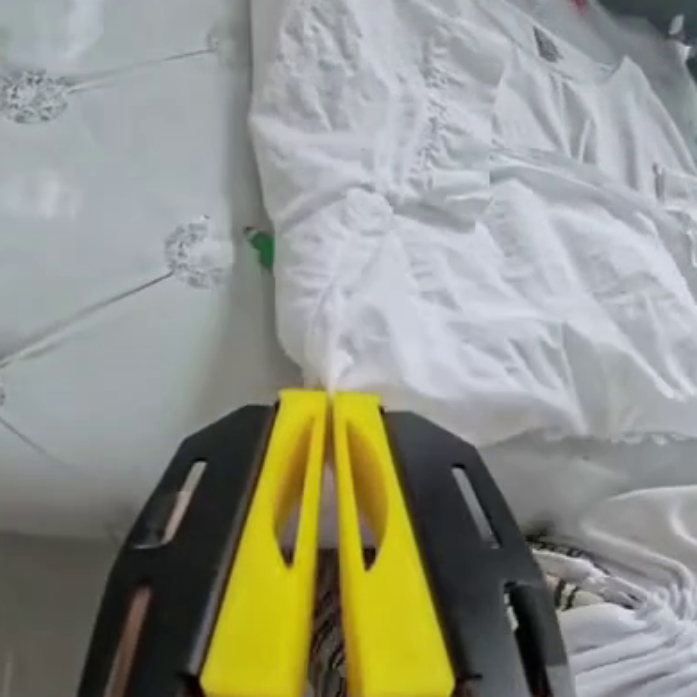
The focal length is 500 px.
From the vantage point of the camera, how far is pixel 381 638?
0.064 metres

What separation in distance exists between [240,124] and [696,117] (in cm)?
70.6

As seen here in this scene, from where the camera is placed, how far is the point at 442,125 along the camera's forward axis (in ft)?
1.015

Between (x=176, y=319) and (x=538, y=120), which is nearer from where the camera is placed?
(x=176, y=319)

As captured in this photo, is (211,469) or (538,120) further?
(538,120)

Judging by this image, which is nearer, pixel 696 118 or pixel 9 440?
pixel 9 440

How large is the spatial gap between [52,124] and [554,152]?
0.337 m

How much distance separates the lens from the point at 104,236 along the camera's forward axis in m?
0.200

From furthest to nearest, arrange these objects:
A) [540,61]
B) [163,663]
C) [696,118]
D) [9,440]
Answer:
[696,118], [540,61], [9,440], [163,663]

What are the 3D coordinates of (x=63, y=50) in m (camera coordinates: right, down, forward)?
(-0.139, -0.150, 0.203)

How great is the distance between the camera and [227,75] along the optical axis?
24.5cm

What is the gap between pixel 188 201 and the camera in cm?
22.3

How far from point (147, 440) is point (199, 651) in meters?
0.151

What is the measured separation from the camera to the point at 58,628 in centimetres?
79.7

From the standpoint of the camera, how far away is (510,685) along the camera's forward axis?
0.057m

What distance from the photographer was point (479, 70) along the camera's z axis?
342 mm

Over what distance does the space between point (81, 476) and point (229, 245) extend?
122 millimetres

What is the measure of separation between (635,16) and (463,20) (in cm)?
39.1

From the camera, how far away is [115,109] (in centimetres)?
21.3

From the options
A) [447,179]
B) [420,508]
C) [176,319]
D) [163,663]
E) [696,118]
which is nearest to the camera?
[163,663]

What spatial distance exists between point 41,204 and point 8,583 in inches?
36.84

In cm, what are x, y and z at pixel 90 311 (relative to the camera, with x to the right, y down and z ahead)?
(-10.6, -1.7, 19.2)

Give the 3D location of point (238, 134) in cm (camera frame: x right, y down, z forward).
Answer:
(-5.5, -10.9, 24.2)
